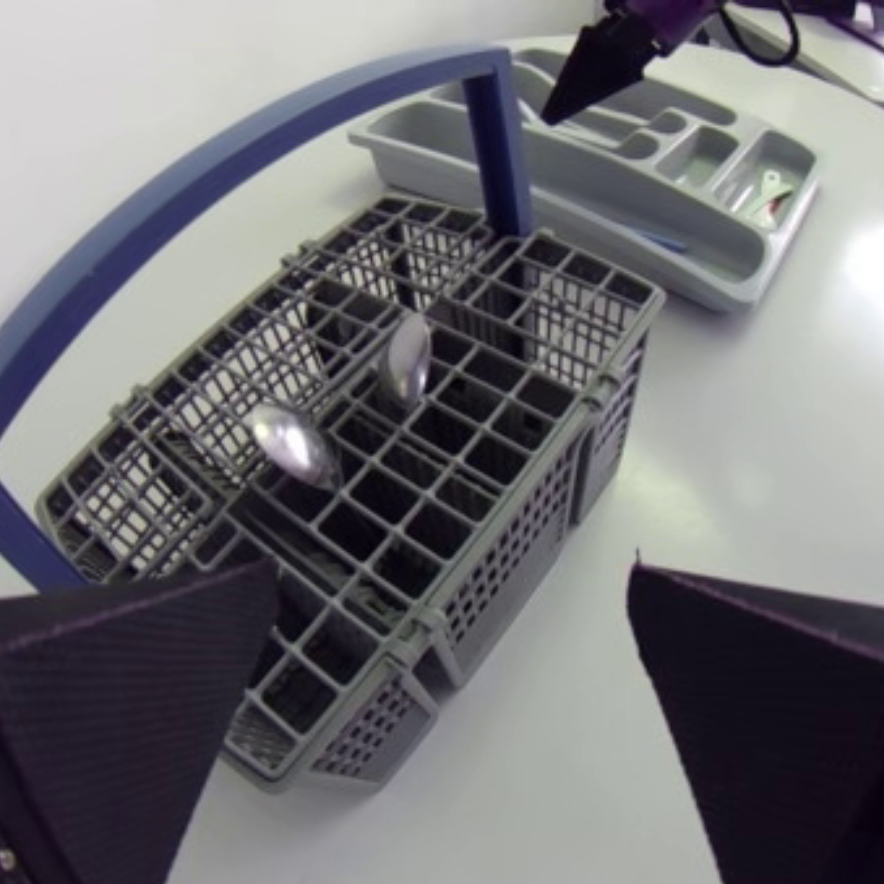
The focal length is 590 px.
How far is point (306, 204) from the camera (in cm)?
49.6
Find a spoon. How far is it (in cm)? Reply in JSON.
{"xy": [290, 439], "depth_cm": 16.0}
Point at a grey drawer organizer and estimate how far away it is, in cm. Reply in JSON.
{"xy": [661, 170], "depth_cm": 42.5}
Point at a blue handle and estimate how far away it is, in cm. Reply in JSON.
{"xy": [215, 168], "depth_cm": 11.3}
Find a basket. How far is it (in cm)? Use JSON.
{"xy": [413, 551], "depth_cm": 16.3}
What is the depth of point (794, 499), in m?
0.285
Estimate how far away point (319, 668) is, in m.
0.153
